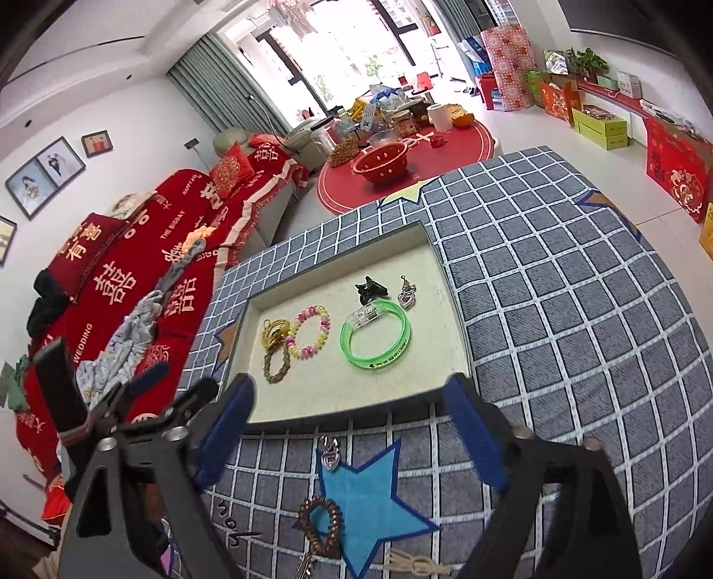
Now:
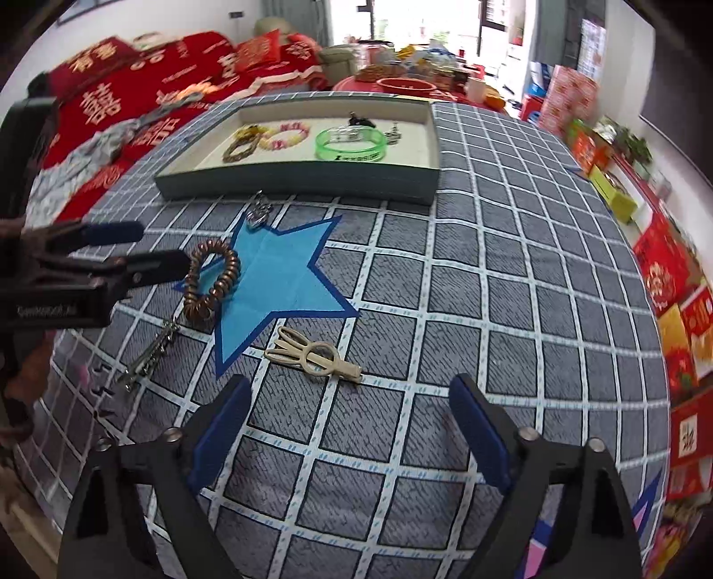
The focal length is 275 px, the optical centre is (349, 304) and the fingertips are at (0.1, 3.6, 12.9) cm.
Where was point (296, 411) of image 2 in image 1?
out of view
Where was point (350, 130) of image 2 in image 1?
[366, 311]
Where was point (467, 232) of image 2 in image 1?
[514, 412]
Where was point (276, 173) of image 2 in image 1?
[328, 419]
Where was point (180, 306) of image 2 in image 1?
[306, 541]
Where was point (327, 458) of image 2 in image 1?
out of view
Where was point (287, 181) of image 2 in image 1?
[341, 417]
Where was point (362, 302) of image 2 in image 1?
[440, 518]
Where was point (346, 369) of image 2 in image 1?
[441, 570]
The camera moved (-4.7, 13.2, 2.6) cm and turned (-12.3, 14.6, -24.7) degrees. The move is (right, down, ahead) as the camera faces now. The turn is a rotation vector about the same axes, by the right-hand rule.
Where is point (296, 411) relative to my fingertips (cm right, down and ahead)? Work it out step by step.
Match in image 1: out of view, so can't triangulate
Estimated depth ≈ 12.9 cm
Right of the camera ≈ -2.6 cm
Down from the camera ≈ 5.4 cm
From the fingertips = (right, down, depth) - fingertips = (-2.6, 5.4, 12.9) - (0.1, 3.6, 12.9) = (-2.7, 1.8, 0.0) cm
Would the fingertips close on that exact spot? maybe
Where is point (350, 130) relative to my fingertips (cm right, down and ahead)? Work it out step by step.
Match in image 1: (366, 311)
Lens distortion: too large to triangulate
Estimated depth ≈ 26.4 cm
Right of the camera ≈ 0.2 cm
Down from the camera ≈ -19.5 cm
From the fingertips = (right, down, depth) - fingertips = (0.2, -19.5, 26.4) - (0.1, 3.6, 12.9) = (0.1, -23.1, 13.5) cm
Would the fingertips close on that exact spot? no
